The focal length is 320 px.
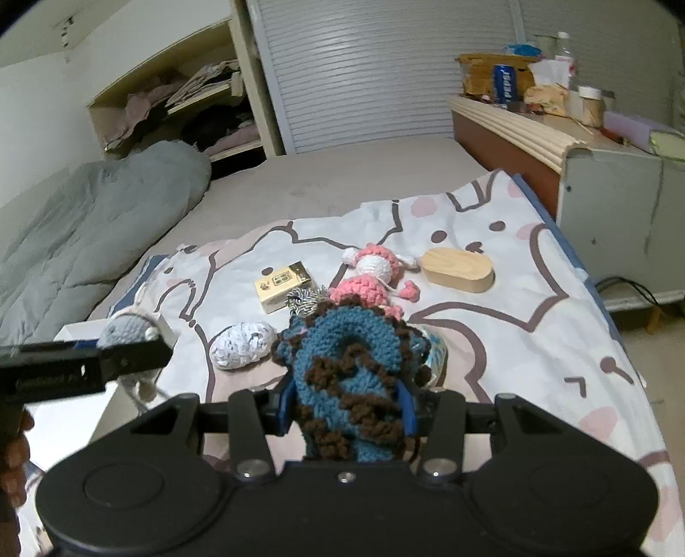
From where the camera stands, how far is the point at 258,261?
0.510m

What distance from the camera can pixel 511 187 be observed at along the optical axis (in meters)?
0.421

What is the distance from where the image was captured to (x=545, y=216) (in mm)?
358

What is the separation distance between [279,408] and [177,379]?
32.1 cm

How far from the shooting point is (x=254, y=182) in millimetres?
920

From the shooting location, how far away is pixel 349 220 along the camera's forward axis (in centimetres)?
54.0

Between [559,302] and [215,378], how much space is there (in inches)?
15.21

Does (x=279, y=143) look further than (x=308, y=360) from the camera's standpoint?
Yes

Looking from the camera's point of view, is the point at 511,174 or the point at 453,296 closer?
the point at 453,296

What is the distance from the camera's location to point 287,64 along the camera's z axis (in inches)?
34.51

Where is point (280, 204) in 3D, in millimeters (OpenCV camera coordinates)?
(-165, -223, 724)

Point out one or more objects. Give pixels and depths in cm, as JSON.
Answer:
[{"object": "white crochet pouch", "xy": [242, 345], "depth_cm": 32.6}]

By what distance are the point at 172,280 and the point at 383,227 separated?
403mm

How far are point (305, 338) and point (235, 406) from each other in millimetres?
48

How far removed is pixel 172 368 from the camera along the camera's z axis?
1.193 ft

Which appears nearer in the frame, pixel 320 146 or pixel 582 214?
pixel 582 214

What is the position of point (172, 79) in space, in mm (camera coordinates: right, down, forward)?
(-836, -1025, 1064)

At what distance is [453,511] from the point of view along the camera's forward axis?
0.043 meters
